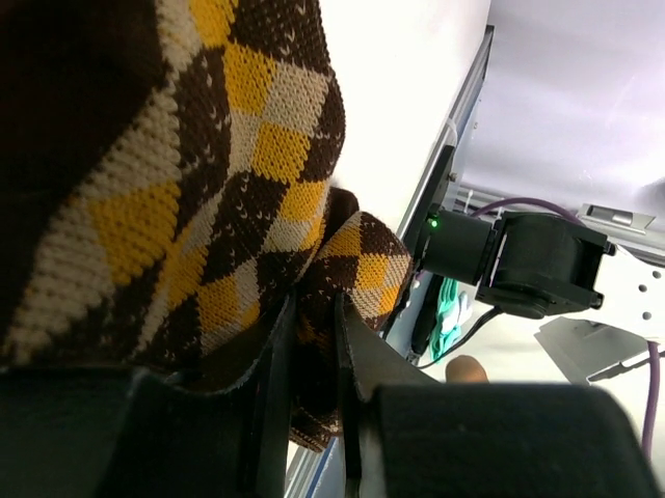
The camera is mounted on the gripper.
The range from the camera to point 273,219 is 10.4 cm.
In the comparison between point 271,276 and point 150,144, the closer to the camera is point 150,144.
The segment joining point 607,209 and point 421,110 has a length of 52.2 cm.
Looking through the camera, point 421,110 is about 27.3 cm away.
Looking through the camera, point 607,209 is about 63.5 cm away.
